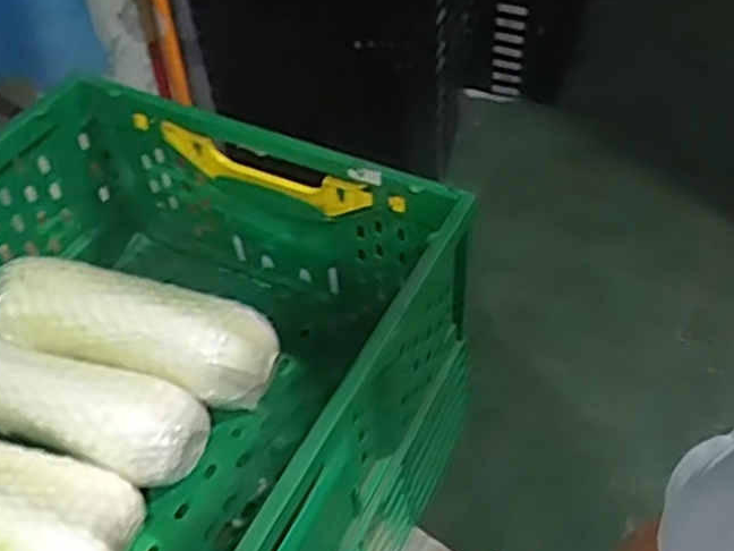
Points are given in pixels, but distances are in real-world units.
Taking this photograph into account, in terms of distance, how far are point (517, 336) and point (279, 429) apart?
3.010ft

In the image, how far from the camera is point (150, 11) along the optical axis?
4.169ft

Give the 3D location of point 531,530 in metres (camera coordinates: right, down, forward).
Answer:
(0.284, 0.439, 1.356)

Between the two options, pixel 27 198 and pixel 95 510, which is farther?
pixel 27 198

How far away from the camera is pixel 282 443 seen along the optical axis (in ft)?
2.437

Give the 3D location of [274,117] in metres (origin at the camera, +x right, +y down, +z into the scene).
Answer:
(-0.171, -0.301, 1.579)

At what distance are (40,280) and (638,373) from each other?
1.208 metres

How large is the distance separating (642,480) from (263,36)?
1.066 metres

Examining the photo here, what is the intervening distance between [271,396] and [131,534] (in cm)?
17.7

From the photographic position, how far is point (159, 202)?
33.69 inches

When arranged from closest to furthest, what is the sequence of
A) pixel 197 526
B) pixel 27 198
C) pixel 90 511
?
1. pixel 90 511
2. pixel 197 526
3. pixel 27 198

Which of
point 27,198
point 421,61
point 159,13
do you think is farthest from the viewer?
point 421,61

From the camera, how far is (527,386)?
154.8 centimetres

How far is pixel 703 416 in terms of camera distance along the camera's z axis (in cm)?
154.9

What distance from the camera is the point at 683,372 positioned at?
1.574 metres

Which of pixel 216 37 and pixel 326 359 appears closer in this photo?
pixel 326 359

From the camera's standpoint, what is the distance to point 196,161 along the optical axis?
2.541 ft

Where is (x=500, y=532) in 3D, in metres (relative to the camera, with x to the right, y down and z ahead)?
(0.227, 0.437, 1.345)

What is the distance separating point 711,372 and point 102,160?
1.245 metres

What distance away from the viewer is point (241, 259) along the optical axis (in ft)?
2.821

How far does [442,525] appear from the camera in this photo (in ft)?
4.381

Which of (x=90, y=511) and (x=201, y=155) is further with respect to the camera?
(x=201, y=155)

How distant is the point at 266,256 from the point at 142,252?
149 mm
